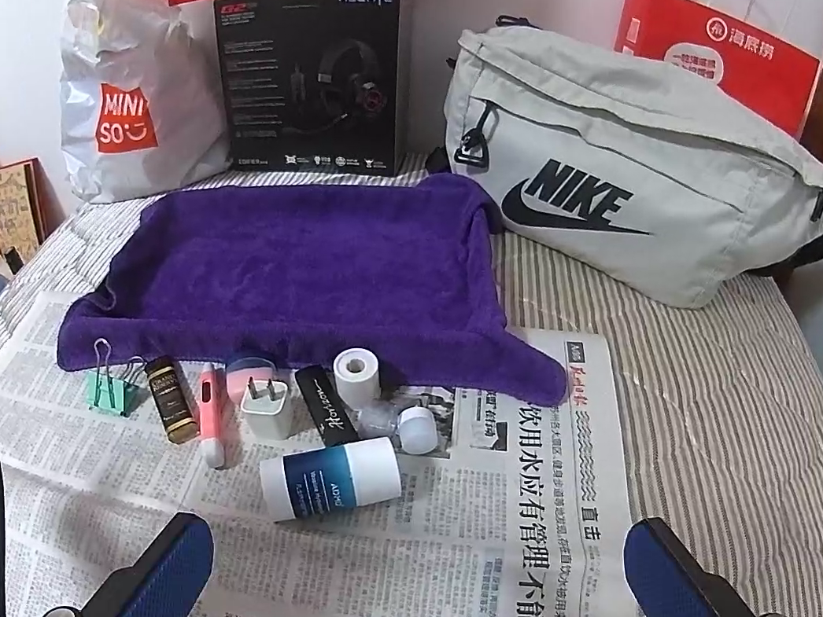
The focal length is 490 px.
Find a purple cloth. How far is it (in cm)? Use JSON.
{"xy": [289, 272], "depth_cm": 40.7}
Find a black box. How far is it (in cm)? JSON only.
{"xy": [311, 63], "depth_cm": 43.4}
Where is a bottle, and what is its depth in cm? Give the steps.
Position in the image: (302, 485)
Edges: (264, 493), (397, 465)
Span in pixels = √((397 - 264)² + (493 - 465)²) = 136 px
Physical span ≈ 7.4 cm
Distance = focal length · physical span / span in pixels = 490 · 7.4 / 136 = 26.7 cm
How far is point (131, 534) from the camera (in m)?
0.244
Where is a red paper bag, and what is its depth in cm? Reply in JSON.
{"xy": [762, 70], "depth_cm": 35.0}
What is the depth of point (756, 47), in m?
0.332
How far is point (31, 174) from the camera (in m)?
0.624
